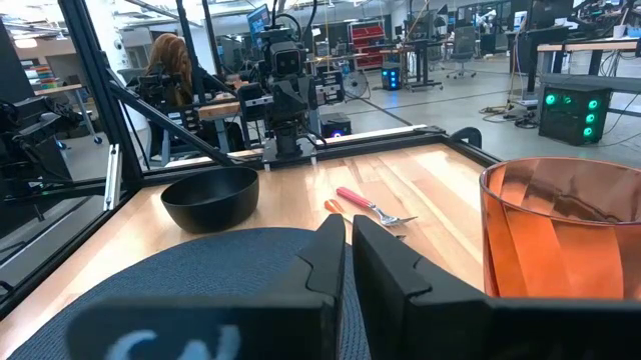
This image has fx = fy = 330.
For this image, determine the depth of pixel [116, 161]. In cm, please. A rough figure will do. Write numbers in words.
Seventy-one centimetres.
From where the camera sits, does pixel [109, 38] lie nearer than pixel [426, 222]? (yes/no)
No.
Where along the depth axis is pixel [52, 72], counting from the camera in cm? A rough figure will do. Write numbers in words.
Three hundred seventy-five centimetres.
Along the viewing direction, how far away is pixel [131, 55] in cm? A rough figure will do. Write numbers in words.
Three hundred sixty-seven centimetres.
